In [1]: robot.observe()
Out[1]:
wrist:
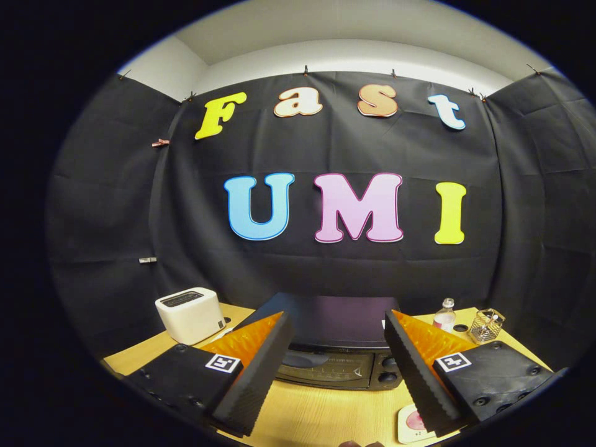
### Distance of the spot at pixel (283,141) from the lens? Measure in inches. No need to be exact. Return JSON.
{"result_in": 33}

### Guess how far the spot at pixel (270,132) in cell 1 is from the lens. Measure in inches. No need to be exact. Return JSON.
{"result_in": 34}

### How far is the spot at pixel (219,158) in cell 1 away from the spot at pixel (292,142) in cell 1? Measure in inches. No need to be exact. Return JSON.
{"result_in": 14}

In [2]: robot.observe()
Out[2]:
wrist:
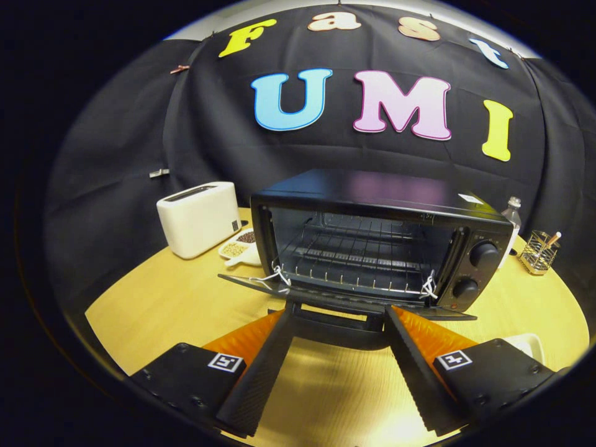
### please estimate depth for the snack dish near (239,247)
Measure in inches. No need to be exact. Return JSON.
{"result_in": 19}

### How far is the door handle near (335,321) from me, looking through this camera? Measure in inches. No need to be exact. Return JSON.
{"result_in": 6}

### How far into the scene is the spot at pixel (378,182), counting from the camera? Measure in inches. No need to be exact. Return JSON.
{"result_in": 12}

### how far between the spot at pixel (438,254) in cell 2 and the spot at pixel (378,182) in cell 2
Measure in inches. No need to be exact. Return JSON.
{"result_in": 6}

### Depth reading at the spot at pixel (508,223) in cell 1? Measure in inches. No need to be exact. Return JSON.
{"result_in": 24}

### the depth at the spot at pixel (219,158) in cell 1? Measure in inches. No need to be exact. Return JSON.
{"result_in": 36}

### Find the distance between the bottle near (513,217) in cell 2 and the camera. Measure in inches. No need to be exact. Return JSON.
{"result_in": 10}

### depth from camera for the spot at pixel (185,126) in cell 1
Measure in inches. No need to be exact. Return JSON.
{"result_in": 38}

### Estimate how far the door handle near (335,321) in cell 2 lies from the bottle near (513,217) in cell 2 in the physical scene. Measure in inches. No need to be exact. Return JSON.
{"result_in": 18}

